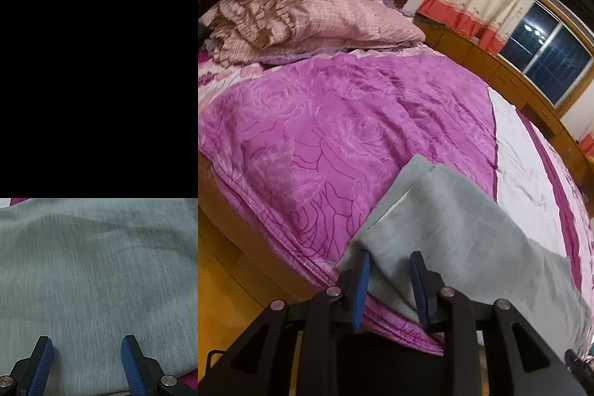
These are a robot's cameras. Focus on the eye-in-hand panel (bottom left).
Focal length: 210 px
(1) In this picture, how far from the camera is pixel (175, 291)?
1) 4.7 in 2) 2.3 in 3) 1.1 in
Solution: 1
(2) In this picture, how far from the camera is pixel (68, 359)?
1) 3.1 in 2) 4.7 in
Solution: 2
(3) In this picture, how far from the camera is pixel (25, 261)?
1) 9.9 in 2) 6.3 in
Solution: 2
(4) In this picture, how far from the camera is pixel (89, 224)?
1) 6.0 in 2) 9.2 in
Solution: 1
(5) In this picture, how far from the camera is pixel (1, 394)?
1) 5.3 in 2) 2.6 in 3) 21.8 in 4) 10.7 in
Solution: 2
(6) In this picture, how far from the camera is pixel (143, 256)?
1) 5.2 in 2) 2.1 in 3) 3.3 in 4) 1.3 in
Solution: 1
